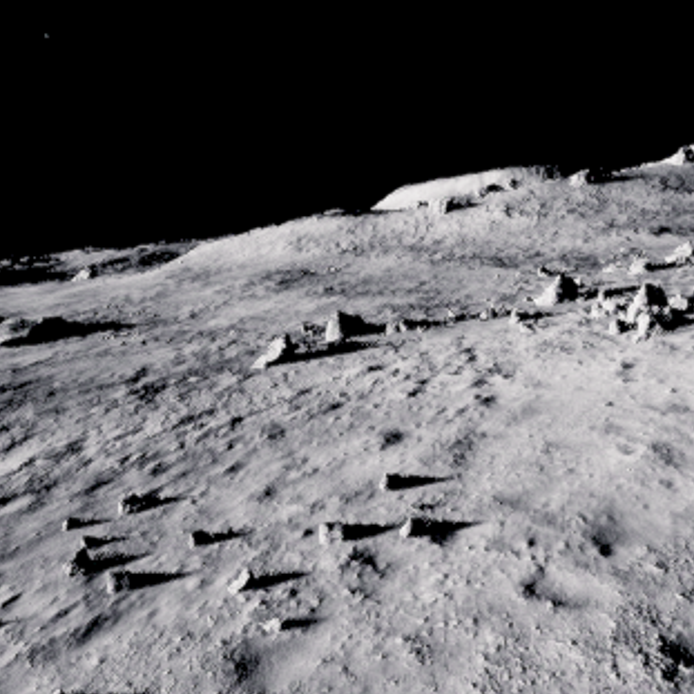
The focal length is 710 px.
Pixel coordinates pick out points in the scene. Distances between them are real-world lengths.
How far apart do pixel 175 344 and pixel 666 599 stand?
37.0m

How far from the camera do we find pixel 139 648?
768cm

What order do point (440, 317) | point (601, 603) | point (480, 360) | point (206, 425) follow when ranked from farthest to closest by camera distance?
point (440, 317)
point (480, 360)
point (206, 425)
point (601, 603)

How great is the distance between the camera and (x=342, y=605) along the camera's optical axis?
24.8ft

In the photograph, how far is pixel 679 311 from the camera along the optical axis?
2128 cm

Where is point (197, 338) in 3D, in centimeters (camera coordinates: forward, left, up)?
(4271, 857, 41)

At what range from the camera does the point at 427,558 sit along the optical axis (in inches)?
323

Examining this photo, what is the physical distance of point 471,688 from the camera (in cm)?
570

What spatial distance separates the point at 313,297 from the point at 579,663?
52.0 m

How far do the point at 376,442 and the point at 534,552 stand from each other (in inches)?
248

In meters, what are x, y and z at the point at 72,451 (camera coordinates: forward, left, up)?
(19.15, 7.05, -2.78)

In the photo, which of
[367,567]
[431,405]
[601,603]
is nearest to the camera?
[601,603]

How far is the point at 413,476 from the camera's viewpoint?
11.3 m

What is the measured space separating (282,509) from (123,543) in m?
2.45

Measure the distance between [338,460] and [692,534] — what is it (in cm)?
700

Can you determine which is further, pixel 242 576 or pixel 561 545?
pixel 242 576

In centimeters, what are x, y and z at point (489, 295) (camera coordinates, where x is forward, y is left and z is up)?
(4257, -874, 300)

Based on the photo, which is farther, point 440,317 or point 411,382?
point 440,317

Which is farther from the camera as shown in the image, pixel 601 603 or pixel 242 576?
pixel 242 576

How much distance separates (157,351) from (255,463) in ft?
86.2

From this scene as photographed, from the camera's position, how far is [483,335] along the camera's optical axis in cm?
2653

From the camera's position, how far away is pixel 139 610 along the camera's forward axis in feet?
28.3

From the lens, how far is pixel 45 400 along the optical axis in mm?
28902
